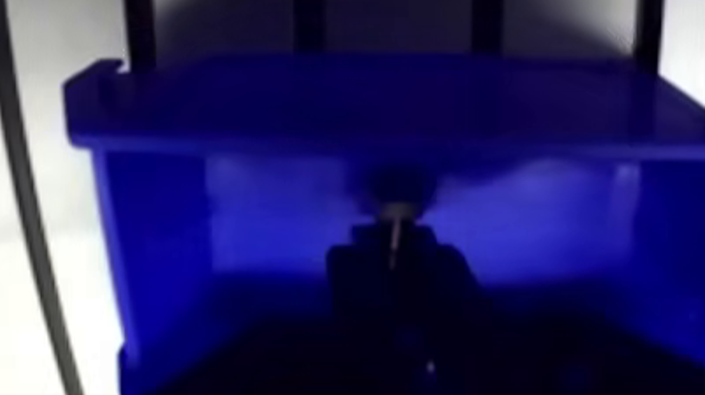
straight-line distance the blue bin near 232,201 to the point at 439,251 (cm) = 7.4
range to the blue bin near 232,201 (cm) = 20.7
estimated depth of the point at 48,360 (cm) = 24.3
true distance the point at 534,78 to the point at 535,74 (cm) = 0.3
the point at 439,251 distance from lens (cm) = 16.4
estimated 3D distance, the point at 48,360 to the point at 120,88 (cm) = 14.3
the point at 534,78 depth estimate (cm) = 16.7
